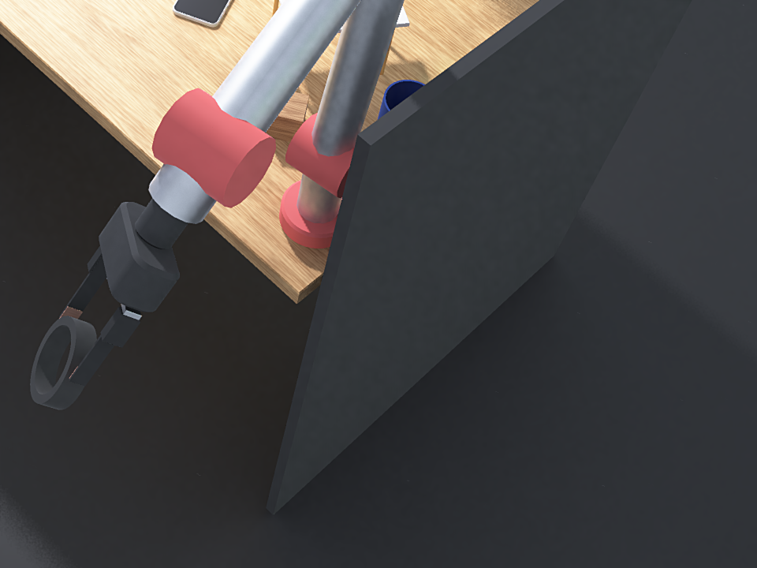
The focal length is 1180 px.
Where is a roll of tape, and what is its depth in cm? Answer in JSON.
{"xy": [52, 359], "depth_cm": 127.1}
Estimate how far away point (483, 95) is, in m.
1.483
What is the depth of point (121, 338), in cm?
116.0
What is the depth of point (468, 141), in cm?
156.9
